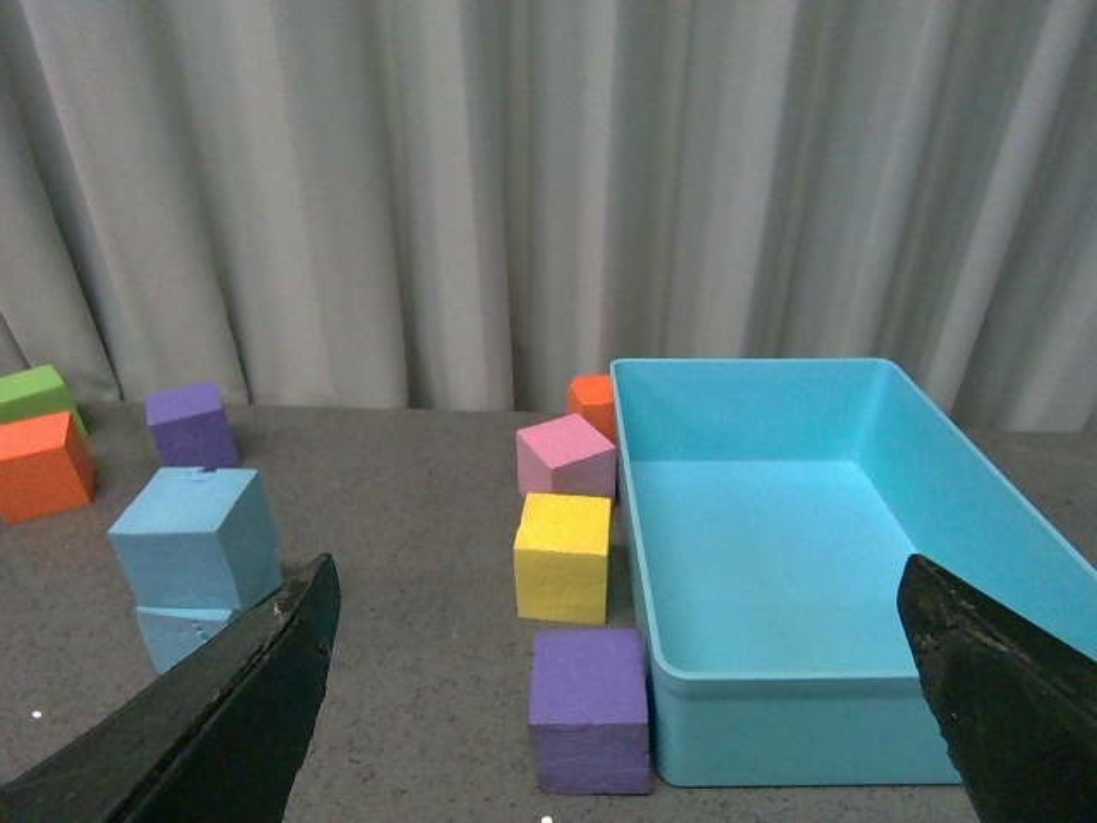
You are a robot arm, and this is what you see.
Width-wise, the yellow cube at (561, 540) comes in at 6 cm.
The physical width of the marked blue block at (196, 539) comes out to 9 cm.
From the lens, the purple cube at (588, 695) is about 34 cm away.
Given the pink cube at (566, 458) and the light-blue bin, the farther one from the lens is the light-blue bin.
